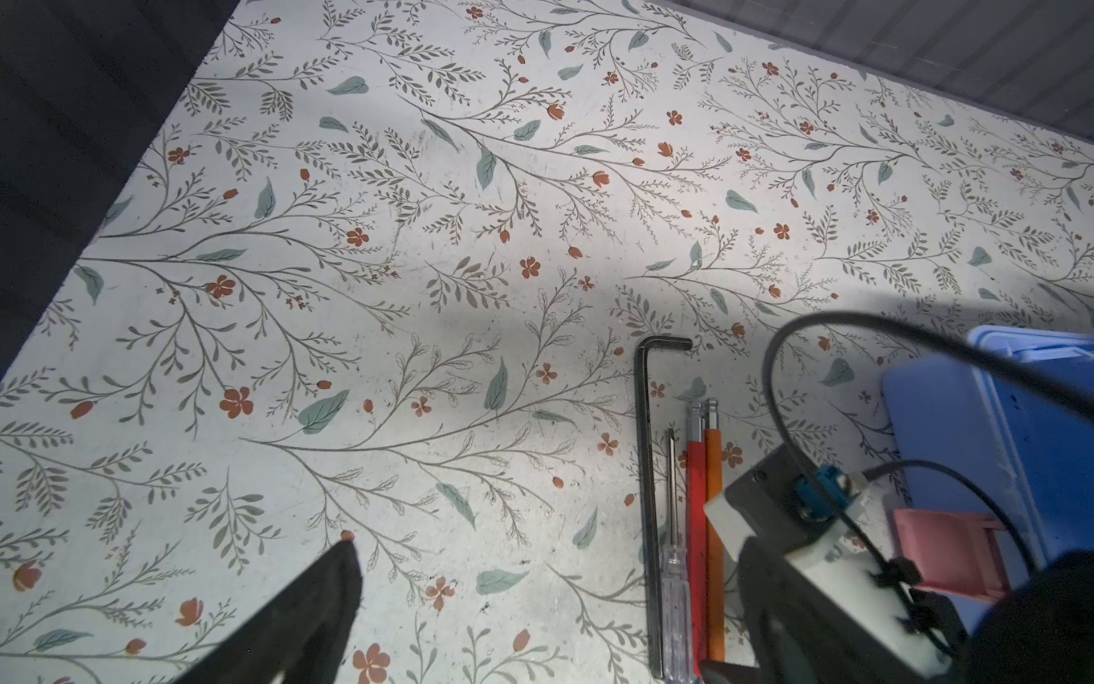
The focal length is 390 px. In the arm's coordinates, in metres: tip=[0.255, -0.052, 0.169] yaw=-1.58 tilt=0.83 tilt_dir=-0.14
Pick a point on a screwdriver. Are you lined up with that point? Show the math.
Screwdriver: at (678, 656)
Going straight down, the gripper lands at: (506, 523)
Error right in the picture: about 0.105 m
Error up in the picture: about -0.070 m
Picture right, in the arm's axes = (cos(yaw), sin(yaw)) = (cos(-1.58), sin(-1.58)) = (-0.009, -1.000)
Picture up, in the arm's axes = (-sin(yaw), cos(yaw)) = (1.000, -0.009)
Move = error right * picture right + error up * picture up = 0.105 * (-0.009, -1.000) + (-0.070) * (1.000, -0.009) = (-0.071, -0.104) m
Target = tip + move = (0.255, -0.052) + (-0.071, -0.104) = (0.184, -0.156) m
Distance to move = sqrt((-0.071)^2 + (-0.104)^2) = 0.126 m
Lined up (within 0.02 m)? 0.126 >= 0.02, so no
